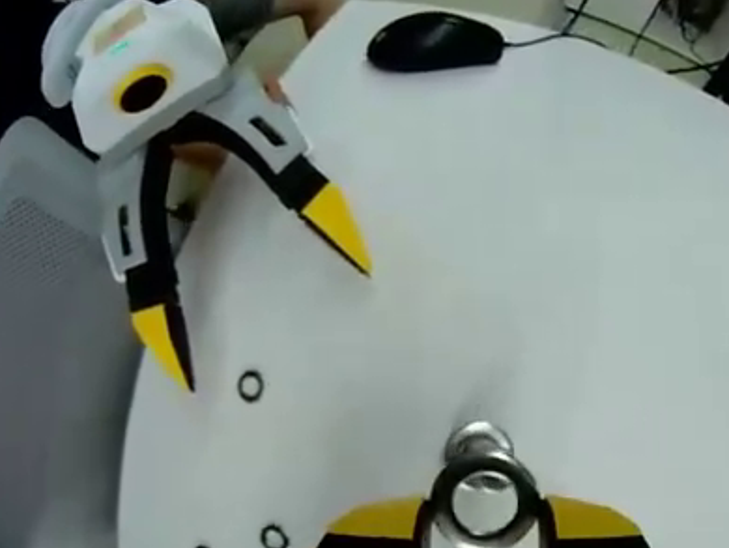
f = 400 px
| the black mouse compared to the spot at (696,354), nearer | The spot at (696,354). |
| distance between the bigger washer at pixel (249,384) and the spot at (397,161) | 17.1 centimeters. |
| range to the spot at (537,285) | 21.8 centimeters. |
